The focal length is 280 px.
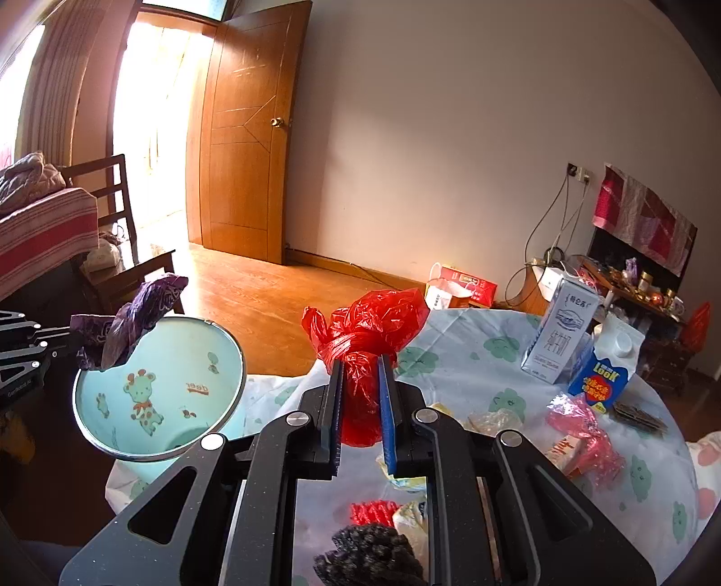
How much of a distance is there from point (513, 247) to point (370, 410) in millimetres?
1675

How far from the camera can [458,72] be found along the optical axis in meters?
1.118

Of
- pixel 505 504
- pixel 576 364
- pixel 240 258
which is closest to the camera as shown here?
pixel 505 504

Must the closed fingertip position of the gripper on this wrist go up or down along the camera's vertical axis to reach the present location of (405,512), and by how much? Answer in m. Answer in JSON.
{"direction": "down", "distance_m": 0.089}

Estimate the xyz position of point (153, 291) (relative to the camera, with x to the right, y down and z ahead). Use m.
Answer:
(-0.191, -0.004, 0.211)

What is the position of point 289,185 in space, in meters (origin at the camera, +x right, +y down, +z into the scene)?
(-0.456, -0.753, 1.752)

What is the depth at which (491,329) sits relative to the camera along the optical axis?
1.219 feet

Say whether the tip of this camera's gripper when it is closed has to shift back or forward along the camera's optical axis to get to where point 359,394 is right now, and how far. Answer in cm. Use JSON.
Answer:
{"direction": "back", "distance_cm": 2.4}

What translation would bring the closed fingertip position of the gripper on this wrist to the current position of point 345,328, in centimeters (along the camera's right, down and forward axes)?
(-0.7, -2.0, 1.3)

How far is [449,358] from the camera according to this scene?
311 mm

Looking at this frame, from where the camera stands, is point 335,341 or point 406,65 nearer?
point 335,341

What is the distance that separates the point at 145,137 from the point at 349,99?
269.0 cm

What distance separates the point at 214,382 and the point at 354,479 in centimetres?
28.4

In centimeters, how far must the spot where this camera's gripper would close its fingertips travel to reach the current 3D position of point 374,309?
3.5

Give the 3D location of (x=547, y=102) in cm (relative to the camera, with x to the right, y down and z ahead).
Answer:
(107.8, -109.3, 100.1)

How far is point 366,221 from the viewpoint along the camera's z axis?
1.709 metres

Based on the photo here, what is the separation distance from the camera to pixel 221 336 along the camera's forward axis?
32.2 cm

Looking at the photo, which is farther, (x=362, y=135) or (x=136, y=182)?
(x=136, y=182)

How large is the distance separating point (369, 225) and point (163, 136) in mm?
2966

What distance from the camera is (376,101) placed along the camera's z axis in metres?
1.353

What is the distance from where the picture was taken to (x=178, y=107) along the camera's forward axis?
2.297 metres

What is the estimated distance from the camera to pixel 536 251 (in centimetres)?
139.5

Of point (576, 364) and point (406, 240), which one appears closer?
point (576, 364)

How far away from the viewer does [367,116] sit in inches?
55.60

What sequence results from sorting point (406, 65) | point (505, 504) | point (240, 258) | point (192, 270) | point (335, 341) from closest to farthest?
point (505, 504) → point (335, 341) → point (406, 65) → point (192, 270) → point (240, 258)

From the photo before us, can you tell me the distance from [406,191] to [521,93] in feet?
3.165

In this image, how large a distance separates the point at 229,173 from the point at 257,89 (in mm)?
640
